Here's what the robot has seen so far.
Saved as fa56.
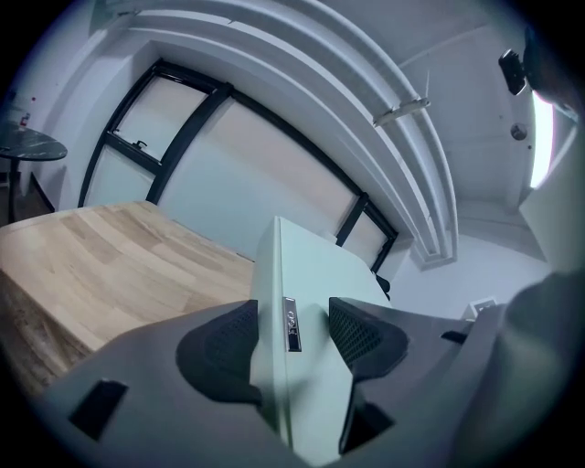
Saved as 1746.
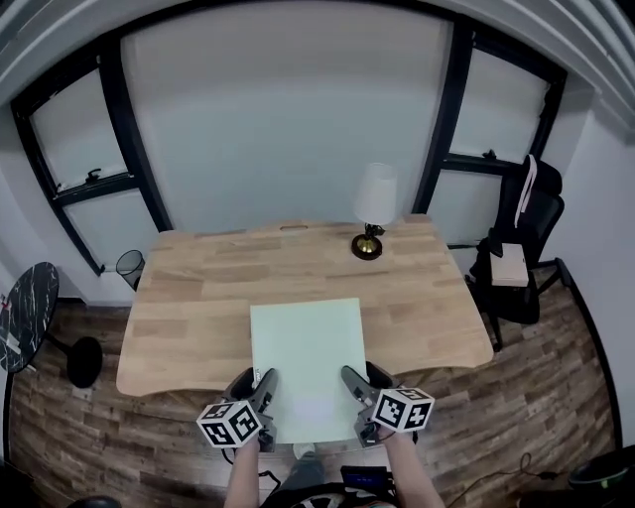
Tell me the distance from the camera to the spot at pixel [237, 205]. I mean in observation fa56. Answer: Around 1.023 metres
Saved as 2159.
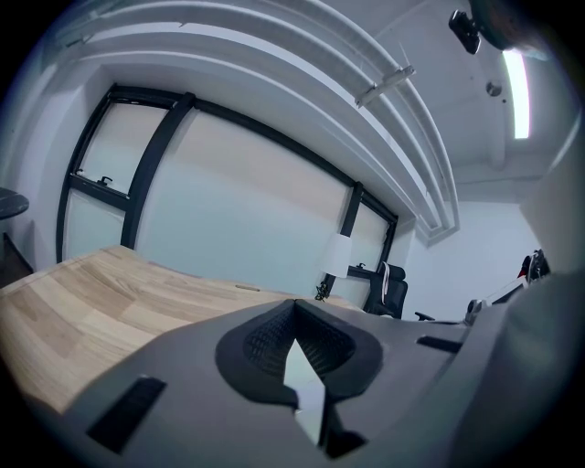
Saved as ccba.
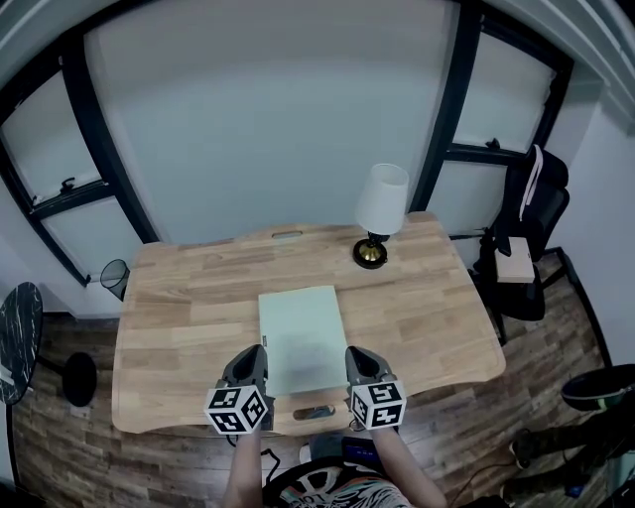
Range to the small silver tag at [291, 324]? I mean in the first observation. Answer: Around 0.081 metres
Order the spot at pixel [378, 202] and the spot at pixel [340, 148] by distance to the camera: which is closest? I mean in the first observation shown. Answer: The spot at pixel [340, 148]
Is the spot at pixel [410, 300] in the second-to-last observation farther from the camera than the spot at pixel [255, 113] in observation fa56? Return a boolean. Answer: True
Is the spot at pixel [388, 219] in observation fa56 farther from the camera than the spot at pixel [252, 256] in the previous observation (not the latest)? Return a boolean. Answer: True
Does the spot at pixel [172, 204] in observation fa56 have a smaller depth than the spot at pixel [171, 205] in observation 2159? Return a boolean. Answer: False
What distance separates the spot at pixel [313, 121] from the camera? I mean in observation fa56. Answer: Around 0.800 metres
